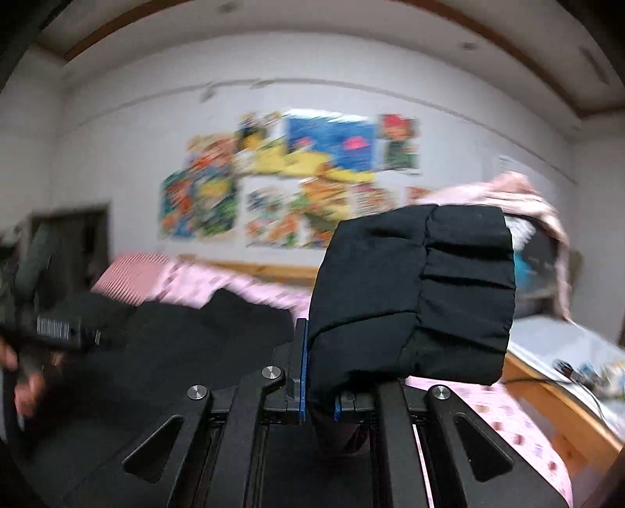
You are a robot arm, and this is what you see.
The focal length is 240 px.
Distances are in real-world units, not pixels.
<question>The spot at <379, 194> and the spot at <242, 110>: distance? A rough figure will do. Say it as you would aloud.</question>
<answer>Ninety centimetres</answer>
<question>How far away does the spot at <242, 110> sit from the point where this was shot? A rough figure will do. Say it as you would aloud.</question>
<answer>One hundred ten centimetres</answer>
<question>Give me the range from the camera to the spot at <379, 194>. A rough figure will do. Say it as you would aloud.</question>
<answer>One hundred twenty-one centimetres</answer>
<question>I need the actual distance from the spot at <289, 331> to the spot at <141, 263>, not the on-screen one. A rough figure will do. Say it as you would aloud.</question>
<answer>Forty-six centimetres</answer>
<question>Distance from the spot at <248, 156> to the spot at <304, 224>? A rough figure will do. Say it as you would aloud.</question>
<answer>Forty-seven centimetres</answer>
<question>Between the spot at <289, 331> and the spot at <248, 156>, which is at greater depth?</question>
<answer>The spot at <248, 156></answer>
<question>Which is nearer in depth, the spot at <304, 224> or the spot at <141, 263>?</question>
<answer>The spot at <141, 263></answer>
